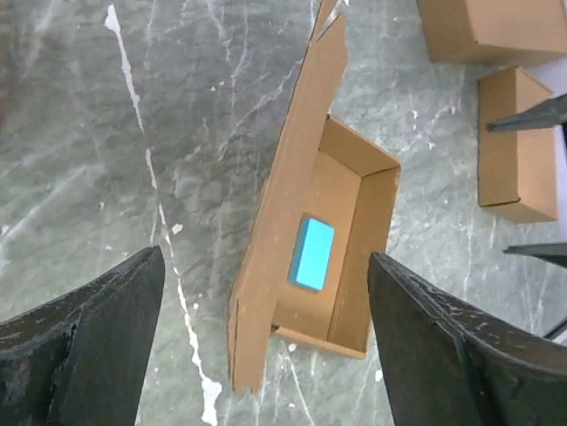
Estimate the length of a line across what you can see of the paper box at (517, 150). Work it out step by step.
Real size: about 19.4 cm
Opposite edges: (517, 67), (517, 221)
Size in pixels = 221 - 67 = 154 px
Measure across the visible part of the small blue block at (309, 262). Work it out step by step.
Real size: about 5.8 cm
Opposite edges: (305, 286), (319, 221)
Size in pixels = sqrt((319 - 305)^2 + (286 - 221)^2) = 66 px
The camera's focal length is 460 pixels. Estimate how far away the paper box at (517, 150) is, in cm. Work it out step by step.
Depth = focal length * real size / size in pixels = 460 * 19.4 / 154 = 57.9 cm
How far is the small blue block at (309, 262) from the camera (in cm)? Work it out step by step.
Depth = focal length * real size / size in pixels = 460 * 5.8 / 66 = 40.4 cm
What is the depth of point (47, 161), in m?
0.304
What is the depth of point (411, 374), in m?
0.108
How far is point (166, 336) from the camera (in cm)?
33.1
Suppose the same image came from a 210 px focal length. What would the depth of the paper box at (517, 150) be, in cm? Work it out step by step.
Depth = focal length * real size / size in pixels = 210 * 19.4 / 154 = 26.5 cm
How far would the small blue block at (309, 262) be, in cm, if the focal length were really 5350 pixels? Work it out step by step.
Depth = focal length * real size / size in pixels = 5350 * 5.8 / 66 = 470.2 cm
